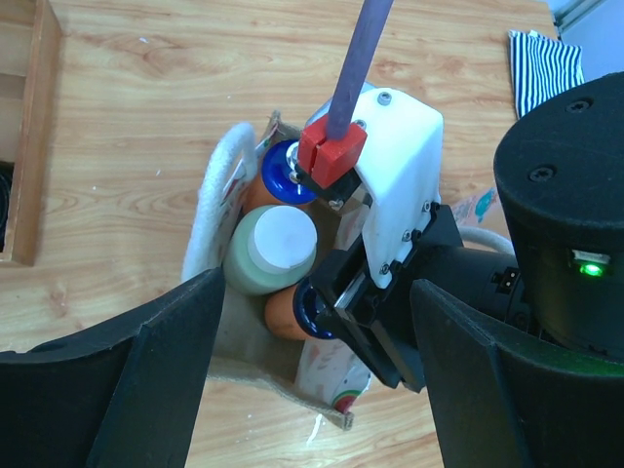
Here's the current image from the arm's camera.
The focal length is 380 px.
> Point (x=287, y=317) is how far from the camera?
322 mm.
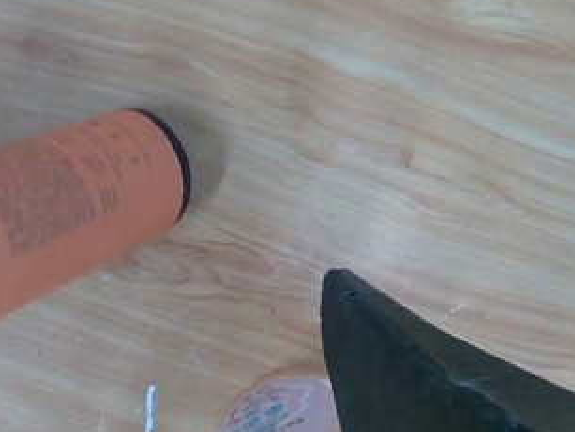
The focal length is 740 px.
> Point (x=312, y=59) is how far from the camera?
323 mm.
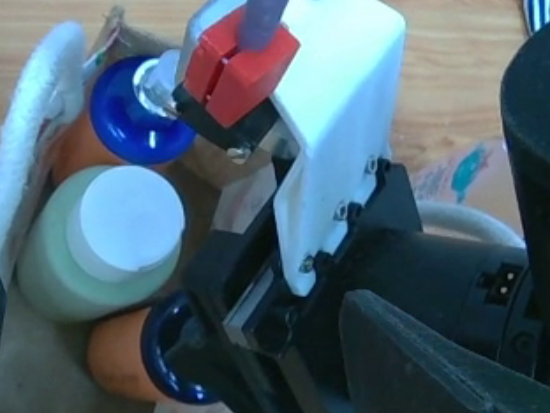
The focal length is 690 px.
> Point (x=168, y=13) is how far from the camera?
507 mm.
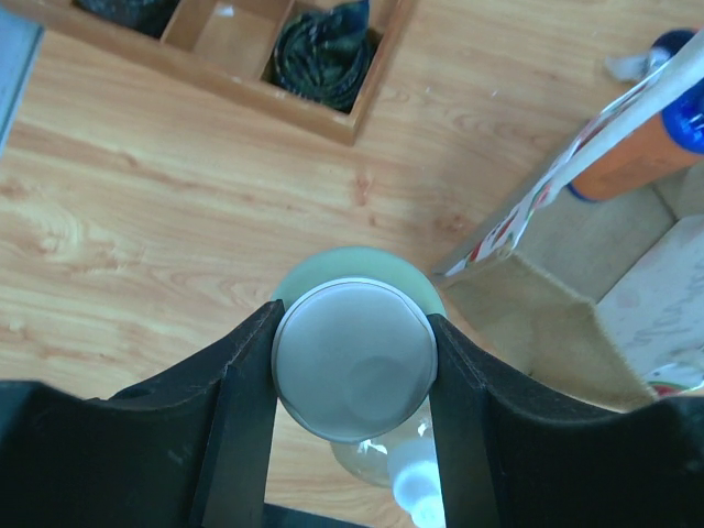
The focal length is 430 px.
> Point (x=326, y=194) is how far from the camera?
393 mm.
